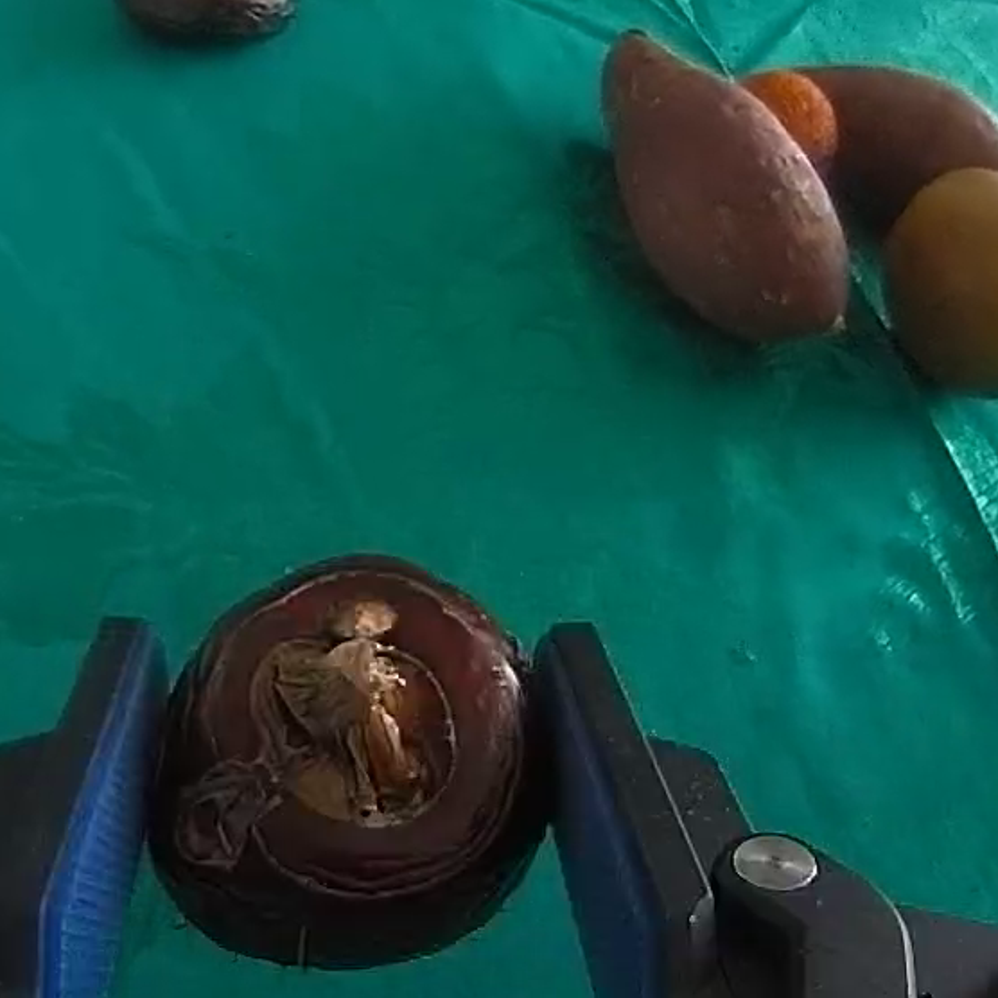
How far is the dark brown fruit at [350, 778] from where the picture was taken (metres)?
around 0.102 meters
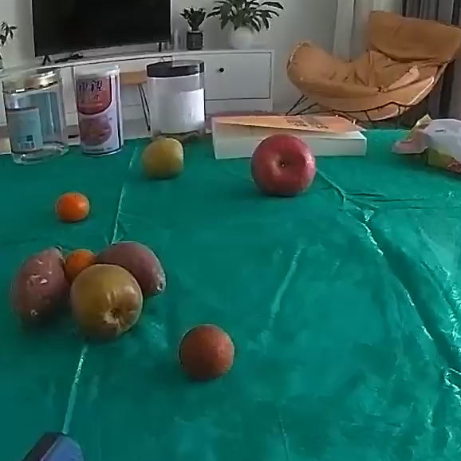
How far is the red apple at [282, 164] from where the picture was taken (metres)?
around 0.496 meters
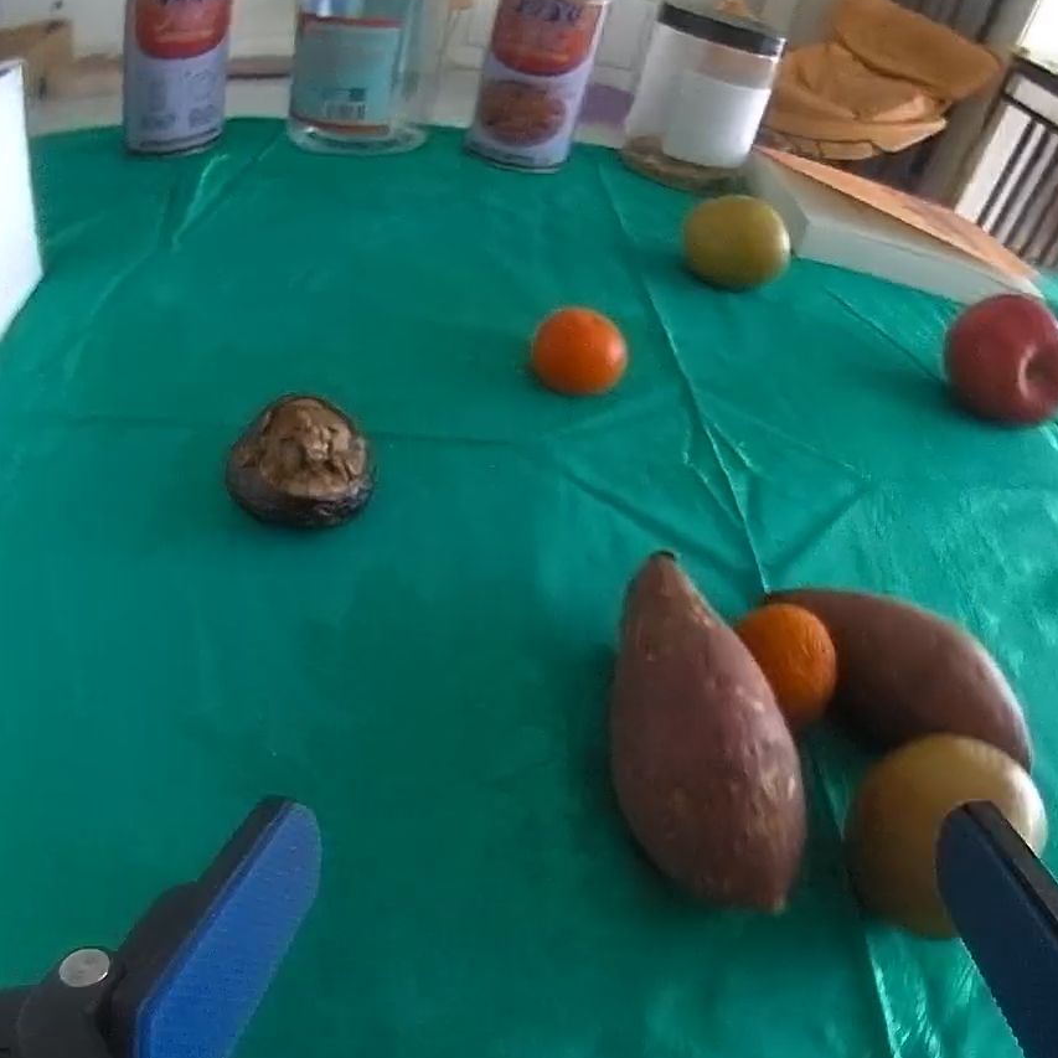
How far is the red apple at [1009, 357] from where the picture was taken (metres)?
around 0.316 meters
